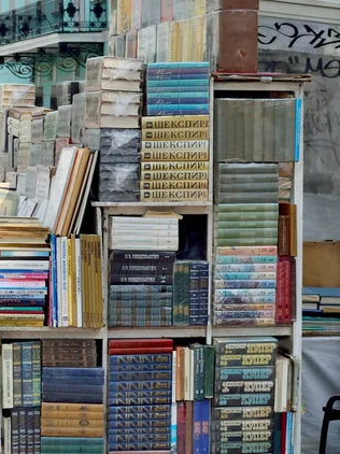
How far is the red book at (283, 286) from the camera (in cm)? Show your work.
Edges: (283, 256), (283, 323)
Physical size ≈ 28.0 cm
Size in pixels = 323 - 256 = 67 px
Focal length ≈ 2260 px
Depth = focal length × physical size / size in pixels = 2260 × 28.0 / 67 = 944.5 cm
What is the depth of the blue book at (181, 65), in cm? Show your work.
Edges: (146, 65), (209, 65)
Physical size ≈ 25.4 cm
Size in pixels = 209 - 146 = 63 px
Depth = focal length × physical size / size in pixels = 2260 × 25.4 / 63 = 911.2 cm
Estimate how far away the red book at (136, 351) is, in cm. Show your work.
Edges: (108, 351), (172, 350)
Physical size ≈ 26.5 cm
Size in pixels = √((172 - 108)² + (351 - 350)²) = 64 px
Depth = focal length × physical size / size in pixels = 2260 × 26.5 / 64 = 935.8 cm
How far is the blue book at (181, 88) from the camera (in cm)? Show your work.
Edges: (146, 89), (209, 88)
Physical size ≈ 25.5 cm
Size in pixels = √((209 - 146)² + (89 - 88)²) = 63 px
Depth = focal length × physical size / size in pixels = 2260 × 25.5 / 63 = 914.8 cm
